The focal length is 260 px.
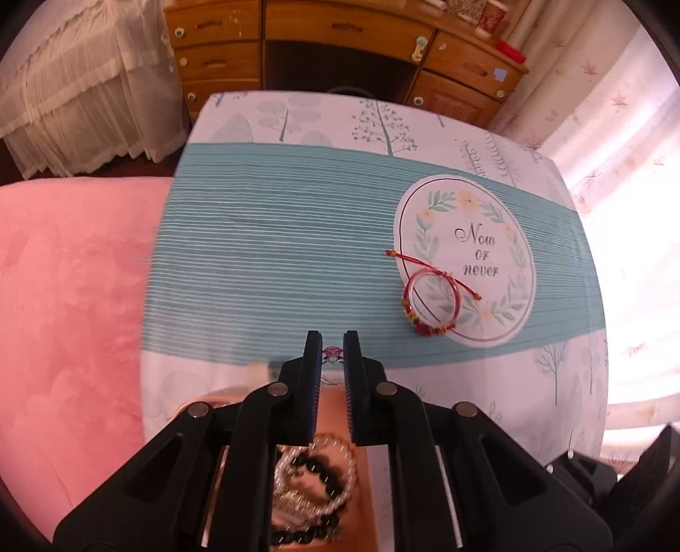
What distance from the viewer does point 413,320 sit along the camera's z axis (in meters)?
0.22

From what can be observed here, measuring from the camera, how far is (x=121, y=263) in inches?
12.18

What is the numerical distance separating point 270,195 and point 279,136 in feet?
0.28

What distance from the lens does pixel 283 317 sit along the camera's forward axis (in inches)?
8.08

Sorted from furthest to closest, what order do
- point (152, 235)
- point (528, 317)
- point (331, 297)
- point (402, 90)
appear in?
point (402, 90)
point (152, 235)
point (528, 317)
point (331, 297)

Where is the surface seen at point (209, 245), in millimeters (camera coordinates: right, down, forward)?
(-110, -20, 215)

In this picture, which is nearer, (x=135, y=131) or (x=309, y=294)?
(x=309, y=294)

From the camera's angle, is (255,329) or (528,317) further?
(528,317)

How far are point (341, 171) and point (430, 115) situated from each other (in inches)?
8.25

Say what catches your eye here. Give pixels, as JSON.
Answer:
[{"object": "small pink-stoned ring", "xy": [332, 353]}]

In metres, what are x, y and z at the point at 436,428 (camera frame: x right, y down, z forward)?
(0.032, 0.050, 0.065)

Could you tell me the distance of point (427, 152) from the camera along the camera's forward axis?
0.983 ft

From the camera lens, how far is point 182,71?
0.64m

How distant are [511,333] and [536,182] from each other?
29.5 centimetres

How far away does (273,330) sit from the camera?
0.657ft

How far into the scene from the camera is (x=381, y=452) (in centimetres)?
17.5

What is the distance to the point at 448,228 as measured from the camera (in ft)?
0.86

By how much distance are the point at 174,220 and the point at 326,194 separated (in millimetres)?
154
